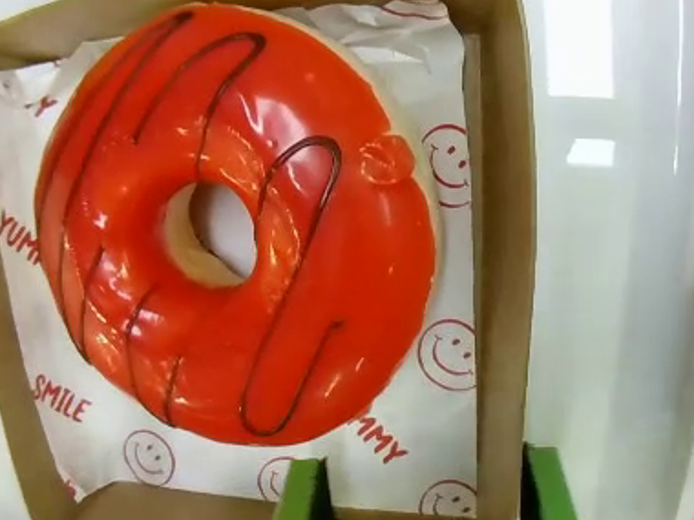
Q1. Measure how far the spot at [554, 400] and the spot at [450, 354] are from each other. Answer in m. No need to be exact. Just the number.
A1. 0.03

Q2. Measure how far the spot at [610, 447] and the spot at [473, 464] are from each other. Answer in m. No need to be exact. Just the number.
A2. 0.03

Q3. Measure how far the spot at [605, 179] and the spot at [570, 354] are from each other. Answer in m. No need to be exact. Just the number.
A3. 0.04

